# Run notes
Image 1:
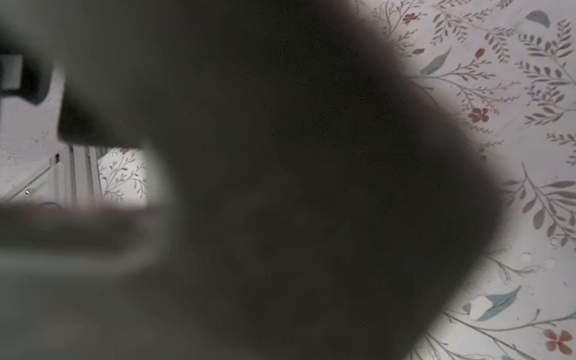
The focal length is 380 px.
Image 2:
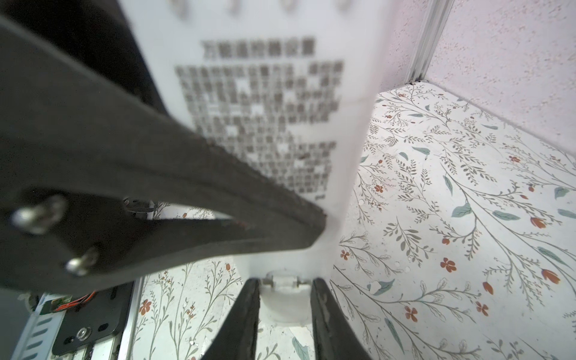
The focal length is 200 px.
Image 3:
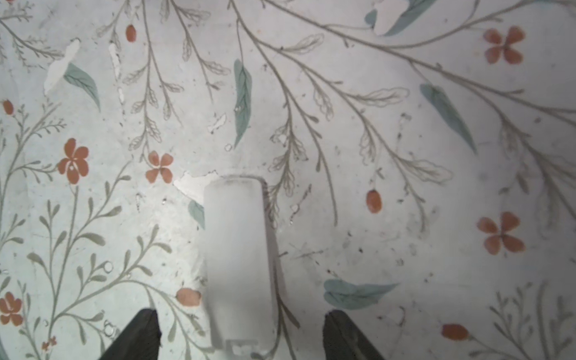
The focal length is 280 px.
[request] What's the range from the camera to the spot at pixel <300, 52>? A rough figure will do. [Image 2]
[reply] 0.04m
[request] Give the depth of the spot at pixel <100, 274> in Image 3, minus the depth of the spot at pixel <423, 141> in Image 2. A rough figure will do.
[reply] -0.28m
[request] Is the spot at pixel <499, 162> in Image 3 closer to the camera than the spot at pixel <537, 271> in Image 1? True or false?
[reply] true
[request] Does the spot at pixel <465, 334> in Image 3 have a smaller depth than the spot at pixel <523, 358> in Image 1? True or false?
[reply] true
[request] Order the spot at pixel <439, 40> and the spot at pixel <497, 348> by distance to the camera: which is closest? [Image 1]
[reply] the spot at pixel <497, 348>
